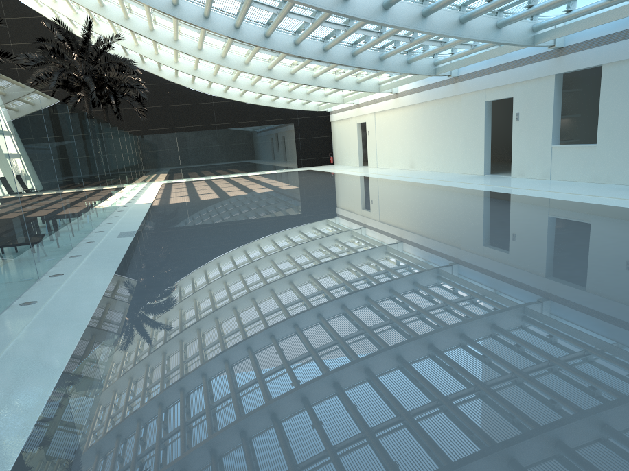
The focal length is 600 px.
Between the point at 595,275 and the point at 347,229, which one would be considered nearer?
the point at 595,275

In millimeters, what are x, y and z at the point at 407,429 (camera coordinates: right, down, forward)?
(508, 1046, 3127)

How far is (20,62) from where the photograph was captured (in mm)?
19590

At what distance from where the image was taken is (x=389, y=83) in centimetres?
2646

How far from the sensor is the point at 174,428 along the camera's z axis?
3.37m

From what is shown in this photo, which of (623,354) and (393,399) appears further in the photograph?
(623,354)

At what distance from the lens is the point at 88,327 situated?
228 inches

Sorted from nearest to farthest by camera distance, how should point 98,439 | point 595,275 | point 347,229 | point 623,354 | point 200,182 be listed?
point 98,439 < point 623,354 < point 595,275 < point 347,229 < point 200,182

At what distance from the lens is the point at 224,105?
127 feet

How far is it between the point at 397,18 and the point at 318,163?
83.2ft

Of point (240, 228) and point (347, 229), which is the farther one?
point (240, 228)

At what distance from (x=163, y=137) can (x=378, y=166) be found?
13414mm

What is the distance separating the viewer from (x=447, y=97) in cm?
2307

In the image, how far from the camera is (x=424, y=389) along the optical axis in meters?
3.64

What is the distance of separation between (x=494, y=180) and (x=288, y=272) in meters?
12.1

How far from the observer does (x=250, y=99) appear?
38558mm

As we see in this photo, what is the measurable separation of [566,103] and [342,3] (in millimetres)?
7671

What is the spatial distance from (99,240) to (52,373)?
781 cm

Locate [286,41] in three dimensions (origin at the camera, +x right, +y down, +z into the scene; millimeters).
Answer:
(-877, -6016, 20639)

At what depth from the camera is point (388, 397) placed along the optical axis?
140 inches

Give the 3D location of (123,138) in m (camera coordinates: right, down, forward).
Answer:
(-8.03, -3.98, 26.66)

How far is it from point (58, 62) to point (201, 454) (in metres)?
25.6

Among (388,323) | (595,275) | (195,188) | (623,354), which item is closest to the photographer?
(623,354)
